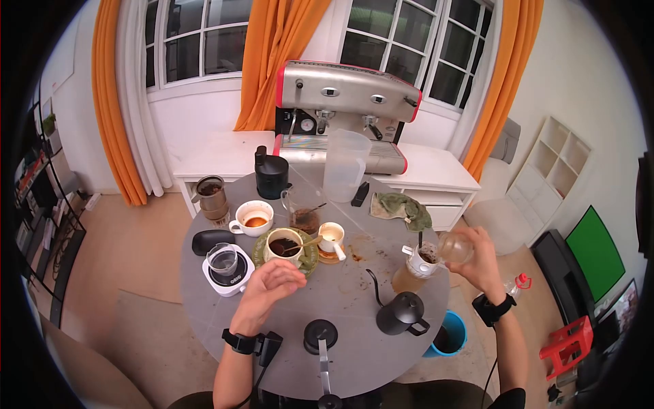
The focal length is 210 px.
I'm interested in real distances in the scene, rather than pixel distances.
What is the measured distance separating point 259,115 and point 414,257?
1.145m

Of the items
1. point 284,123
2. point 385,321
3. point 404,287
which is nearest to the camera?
point 385,321

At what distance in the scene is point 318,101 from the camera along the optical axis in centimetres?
77.2

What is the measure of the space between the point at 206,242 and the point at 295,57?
1046 millimetres

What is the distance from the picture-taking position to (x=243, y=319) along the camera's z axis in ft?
0.911

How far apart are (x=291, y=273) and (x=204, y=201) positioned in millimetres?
311

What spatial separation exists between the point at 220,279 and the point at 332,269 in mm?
275

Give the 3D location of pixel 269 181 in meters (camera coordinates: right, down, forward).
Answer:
(-0.198, -0.073, 0.622)

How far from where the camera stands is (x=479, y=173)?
5.105ft

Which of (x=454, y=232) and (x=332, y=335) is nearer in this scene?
(x=332, y=335)

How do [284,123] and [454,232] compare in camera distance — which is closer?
[454,232]

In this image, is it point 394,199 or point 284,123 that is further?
point 284,123

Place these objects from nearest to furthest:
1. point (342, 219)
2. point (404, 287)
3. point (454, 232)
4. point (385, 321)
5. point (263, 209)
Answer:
point (454, 232), point (385, 321), point (404, 287), point (263, 209), point (342, 219)

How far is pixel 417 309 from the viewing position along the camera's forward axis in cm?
36.4

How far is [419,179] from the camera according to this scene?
1.088 m

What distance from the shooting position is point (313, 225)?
574 mm

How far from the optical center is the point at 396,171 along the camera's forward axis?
0.960m

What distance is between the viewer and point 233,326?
275mm

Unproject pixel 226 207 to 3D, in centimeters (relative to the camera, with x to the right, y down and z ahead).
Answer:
(-29.9, 0.5, 52.6)

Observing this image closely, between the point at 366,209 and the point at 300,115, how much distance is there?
545 millimetres

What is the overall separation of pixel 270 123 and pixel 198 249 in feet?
3.253

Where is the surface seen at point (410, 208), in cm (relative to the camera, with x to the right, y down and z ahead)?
(26.2, 0.8, 69.2)

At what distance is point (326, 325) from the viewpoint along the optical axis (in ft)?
0.982
